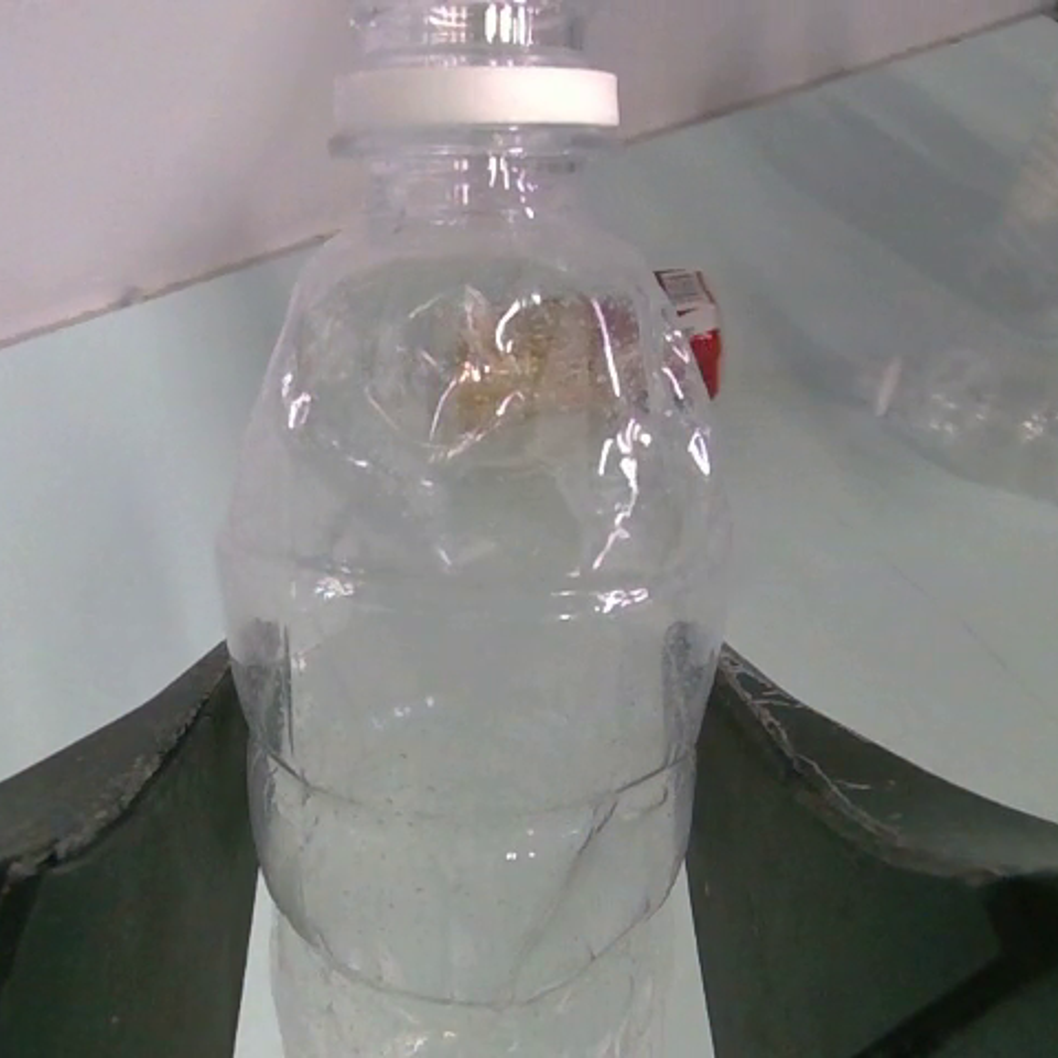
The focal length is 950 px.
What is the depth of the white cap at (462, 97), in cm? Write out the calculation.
Actual size ≈ 2.9 cm
Edge pixels: (335, 99), (615, 95)
Apparent size = √((615 - 335)² + (99 - 95)²) = 280 px
Depth = focal length × actual size / apparent size = 950 × 2.9 / 280 = 9.8 cm
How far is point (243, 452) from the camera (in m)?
0.54
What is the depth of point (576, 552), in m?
0.09
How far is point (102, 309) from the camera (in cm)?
63.8
